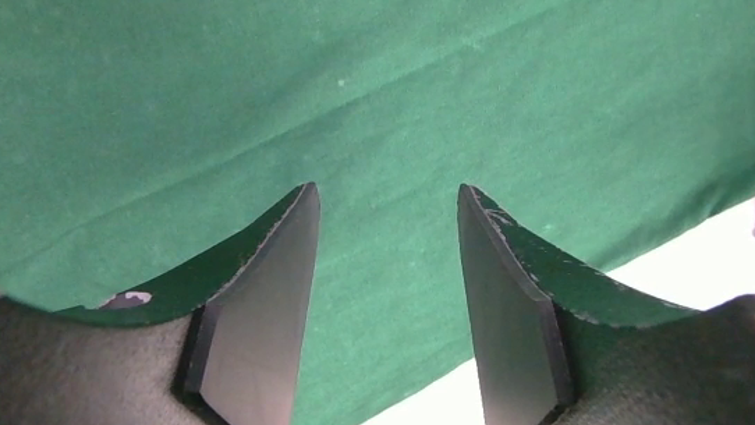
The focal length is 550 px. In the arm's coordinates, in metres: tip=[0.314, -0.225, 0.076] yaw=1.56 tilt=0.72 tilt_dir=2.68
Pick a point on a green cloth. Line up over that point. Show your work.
Green cloth: at (553, 0)
Going straight down, the gripper lands at: (331, 142)
Error right in the picture ≈ 0.092 m
Error up in the picture ≈ 0.051 m
Picture right, in the arm's axes = (cos(yaw), sin(yaw)) = (cos(1.56), sin(1.56)) = (0.011, 1.000)
Picture up, in the arm's axes = (-sin(yaw), cos(yaw)) = (-1.000, 0.011)
Move = error right · picture right + error up · picture up = 0.092 · (0.011, 1.000) + 0.051 · (-1.000, 0.011) = (-0.050, 0.093) m
Target = tip + move = (0.314, -0.225) + (-0.050, 0.093) = (0.264, -0.132) m
Length of the move = √((-0.050)² + 0.093²) = 0.106 m
Lined up already (within 0.02 m)? 0.106 ≥ 0.02, so no
